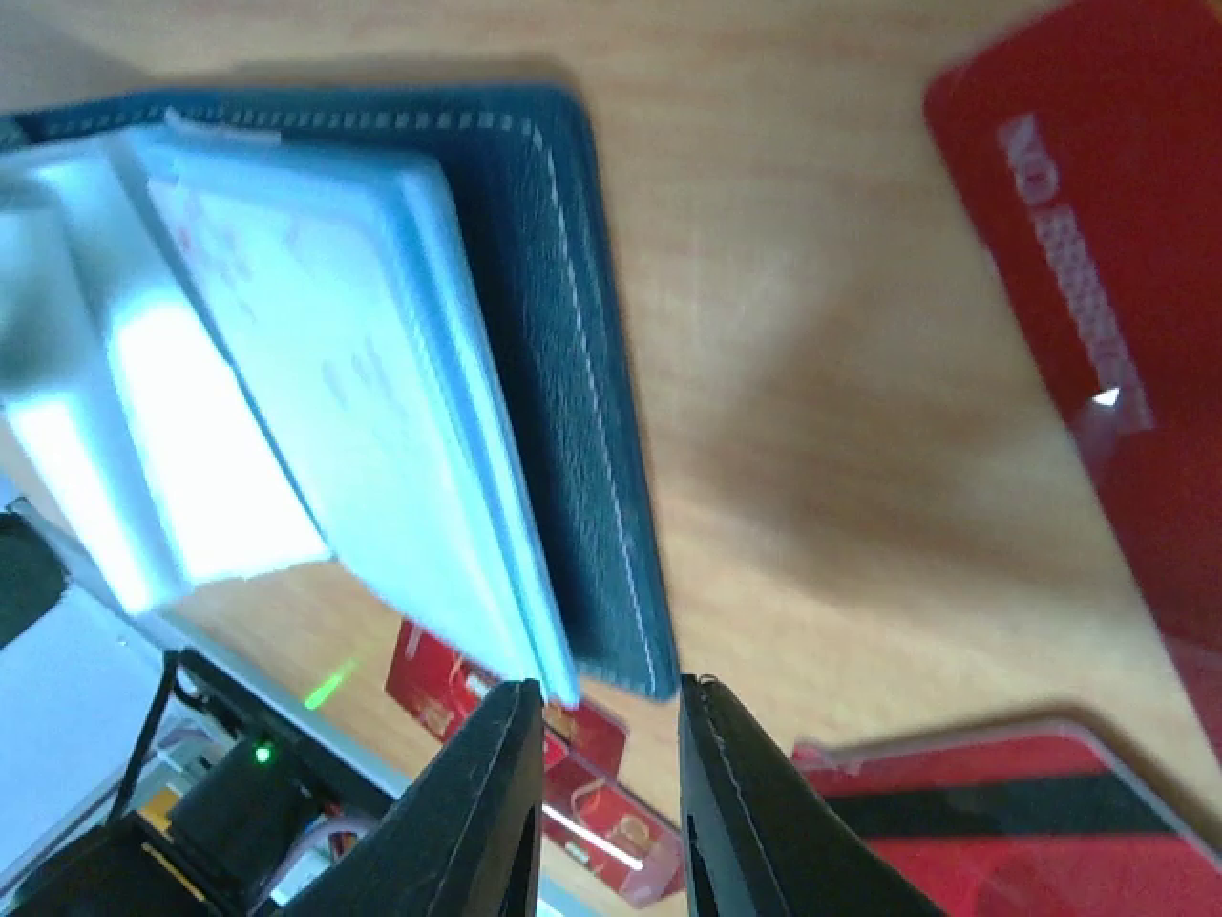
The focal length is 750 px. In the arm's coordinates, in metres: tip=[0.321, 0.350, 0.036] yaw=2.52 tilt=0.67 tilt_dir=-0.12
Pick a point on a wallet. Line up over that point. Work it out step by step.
Wallet: pixel (510, 148)
Going straight down, the gripper lands at: (707, 588)
Offset right in the image: about -0.027 m
Offset up in the image: about 0.060 m
Image right, in the arm's axes = (cos(yaw), sin(yaw)) = (cos(2.52), sin(2.52)) = (-0.813, 0.582)
Image up, in the arm's axes = (-sin(yaw), cos(yaw)) = (-0.582, -0.813)
Move = offset right * image right + offset up * image up = -0.027 * (-0.813, 0.582) + 0.060 * (-0.582, -0.813) = (-0.013, -0.064) m
New position = tip + move = (0.321, 0.350) + (-0.013, -0.064) = (0.308, 0.286) m
Distance to move = sqrt((-0.013)^2 + (-0.064)^2) = 0.065 m
Lined up before moving (within 0.02 m)? 0.065 >= 0.02, so no
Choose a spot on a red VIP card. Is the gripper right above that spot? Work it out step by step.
Red VIP card: pixel (1075, 132)
Going straight down, the gripper lands at: (707, 588)
Offset right in the image: about 0.023 m
Offset up in the image: about 0.071 m
Image right, in the arm's axes = (cos(yaw), sin(yaw)) = (cos(2.52), sin(2.52)) = (-0.813, 0.582)
Image up, in the arm's axes = (-sin(yaw), cos(yaw)) = (-0.582, -0.813)
Move = offset right * image right + offset up * image up = 0.023 * (-0.813, 0.582) + 0.071 * (-0.582, -0.813) = (-0.060, -0.044) m
New position = tip + move = (0.321, 0.350) + (-0.060, -0.044) = (0.261, 0.306) m
Distance to move = sqrt((-0.060)^2 + (-0.044)^2) = 0.074 m
Lined up (within 0.02 m)? 0.074 >= 0.02, so no
